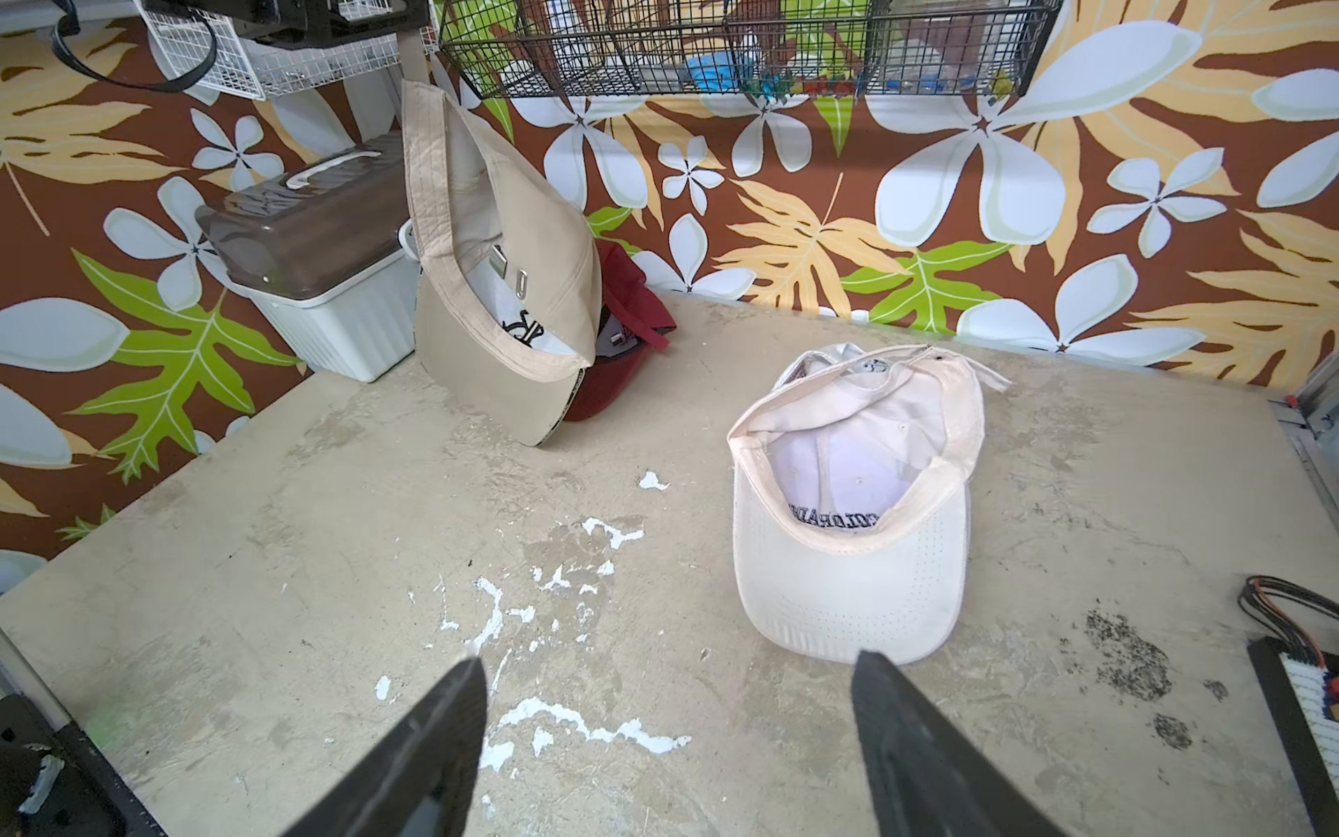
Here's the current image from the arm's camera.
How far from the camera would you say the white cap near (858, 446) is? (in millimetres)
460 millimetres.
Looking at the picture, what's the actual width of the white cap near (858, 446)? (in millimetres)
174 millimetres.
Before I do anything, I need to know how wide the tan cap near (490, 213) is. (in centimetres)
14.9 centimetres.
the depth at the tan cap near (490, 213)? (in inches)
15.6 inches.
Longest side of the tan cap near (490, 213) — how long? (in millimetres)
269 millimetres.
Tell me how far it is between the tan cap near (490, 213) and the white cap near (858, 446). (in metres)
0.390 metres.
